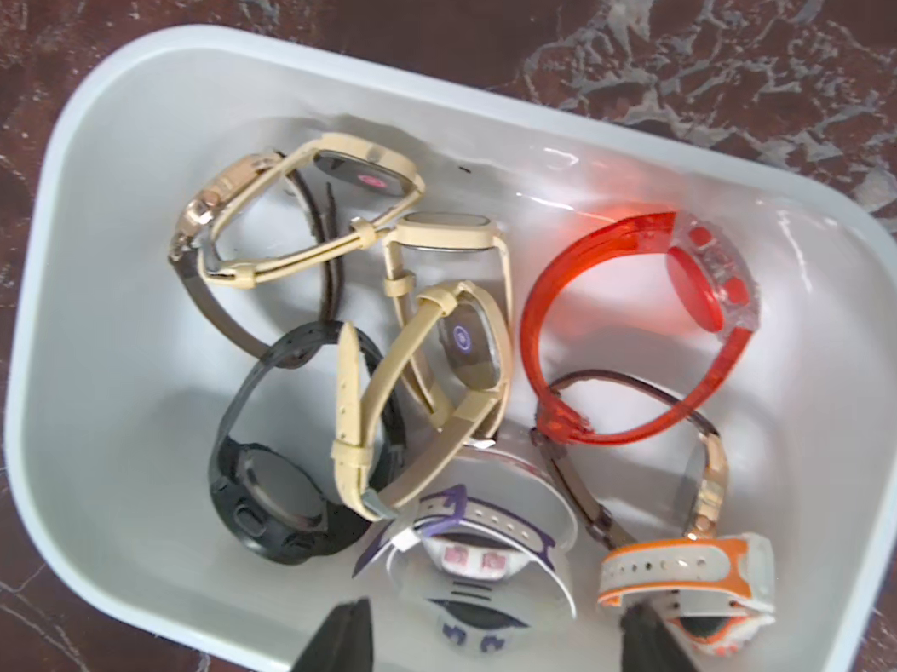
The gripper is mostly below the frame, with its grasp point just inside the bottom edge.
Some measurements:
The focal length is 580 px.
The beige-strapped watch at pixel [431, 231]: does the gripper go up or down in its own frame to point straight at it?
Up

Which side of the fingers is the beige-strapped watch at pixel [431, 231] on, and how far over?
Left: 0.7 in

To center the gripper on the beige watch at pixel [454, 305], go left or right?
Left

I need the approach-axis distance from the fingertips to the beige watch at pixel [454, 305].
About 4.2 in

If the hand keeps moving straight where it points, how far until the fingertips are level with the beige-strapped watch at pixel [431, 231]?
About 4.2 in

